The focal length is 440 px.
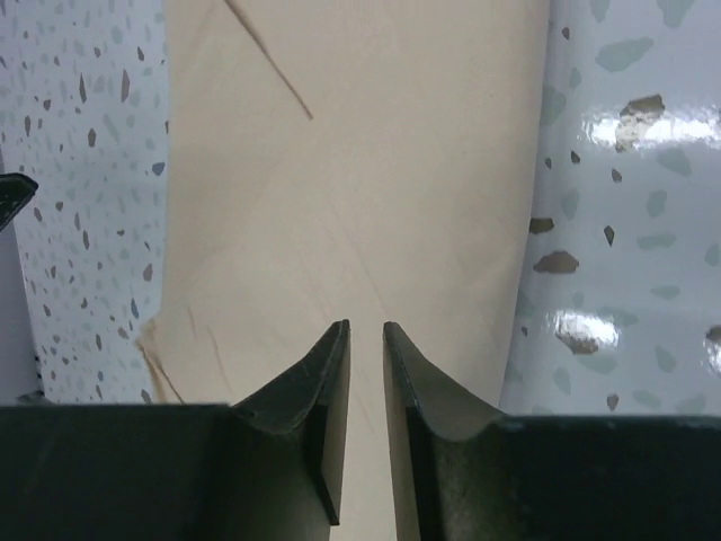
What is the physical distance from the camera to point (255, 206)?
1.052 ft

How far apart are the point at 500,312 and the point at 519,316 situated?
1.5cm

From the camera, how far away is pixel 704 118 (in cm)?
17.6

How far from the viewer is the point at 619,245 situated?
201 millimetres

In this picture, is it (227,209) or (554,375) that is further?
(227,209)

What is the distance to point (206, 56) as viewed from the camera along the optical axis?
320mm

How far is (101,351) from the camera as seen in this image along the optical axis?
1.660 feet

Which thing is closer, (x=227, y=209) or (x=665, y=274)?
(x=665, y=274)

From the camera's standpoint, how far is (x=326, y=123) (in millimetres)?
274

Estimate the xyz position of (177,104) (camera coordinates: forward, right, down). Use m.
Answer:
(0.348, -0.152, -0.137)

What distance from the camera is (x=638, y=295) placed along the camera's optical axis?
7.90 inches

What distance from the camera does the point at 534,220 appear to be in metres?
0.22

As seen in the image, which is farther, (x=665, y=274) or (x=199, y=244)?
(x=199, y=244)

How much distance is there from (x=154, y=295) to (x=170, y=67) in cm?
20.4

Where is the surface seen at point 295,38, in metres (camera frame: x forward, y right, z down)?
(0.274, -0.046, -0.149)

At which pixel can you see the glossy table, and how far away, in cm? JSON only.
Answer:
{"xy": [631, 125], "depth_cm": 18.9}

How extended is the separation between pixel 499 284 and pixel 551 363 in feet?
0.17

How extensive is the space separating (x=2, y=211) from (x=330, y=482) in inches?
10.76
